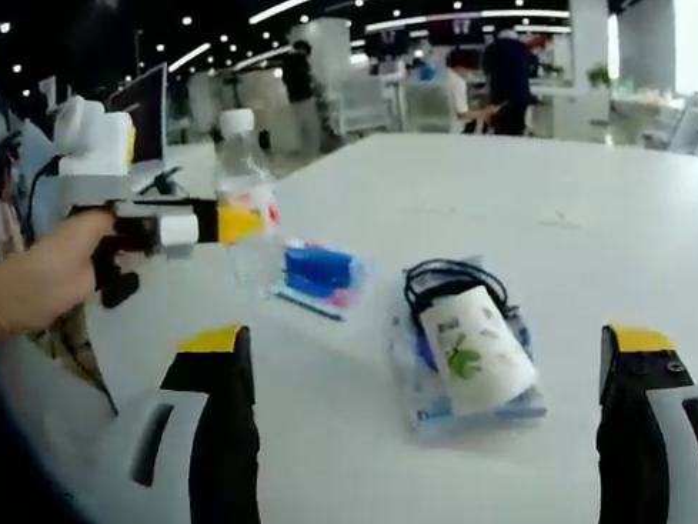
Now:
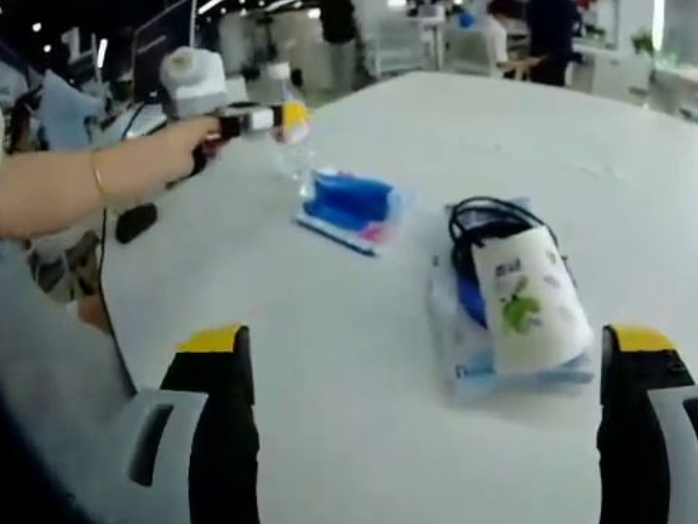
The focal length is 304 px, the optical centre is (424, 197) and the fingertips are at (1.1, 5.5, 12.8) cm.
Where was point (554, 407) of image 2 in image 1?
[512, 440]
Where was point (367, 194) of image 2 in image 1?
[331, 264]
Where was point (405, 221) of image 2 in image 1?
[368, 286]
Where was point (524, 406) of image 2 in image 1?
[483, 440]
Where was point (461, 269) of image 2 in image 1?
[417, 326]
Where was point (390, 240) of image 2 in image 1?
[355, 304]
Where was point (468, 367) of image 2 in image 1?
[429, 411]
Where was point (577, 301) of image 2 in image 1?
[518, 347]
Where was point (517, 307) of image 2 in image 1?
[459, 358]
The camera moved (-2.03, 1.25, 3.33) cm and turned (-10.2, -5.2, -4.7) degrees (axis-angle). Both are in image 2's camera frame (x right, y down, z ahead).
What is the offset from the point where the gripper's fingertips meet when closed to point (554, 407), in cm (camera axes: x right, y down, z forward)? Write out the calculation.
Same point in image 1: (512, 440)
Lens distortion: too large to triangulate
Estimated depth: about 15.9 cm
Right of the camera: about 9.0 cm
Down from the camera: about 14.6 cm
From the fingertips = (right, down, depth) - fingertips = (9.0, 14.6, 15.9) - (1.1, 5.5, 12.8) = (7.9, 9.1, 3.1) cm
Between the fingers? no
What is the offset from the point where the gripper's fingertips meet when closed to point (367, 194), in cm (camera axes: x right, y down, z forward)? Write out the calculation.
Same point in image 1: (331, 264)
Lens distortion: small
Corrected for the turn = (331, 264) rotated by (10.2, 5.2, 4.7) degrees = (359, 202)
Shift in x = 359 - 367 = -8 px, too small to triangulate
Estimated depth: about 32.6 cm
Right of the camera = (x - centre x) * depth / focal length = (367 - 424) * 32.6 / 304 = -6.1 cm
Down from the camera = (y - centre y) * depth / focal length = (194 - 197) * 32.6 / 304 = -0.3 cm
From the fingertips = (right, down, depth) - fingertips = (-6.1, -0.3, 32.6) - (1.1, 5.5, 12.8) = (-7.2, -5.8, 19.8) cm
Between the fingers? no
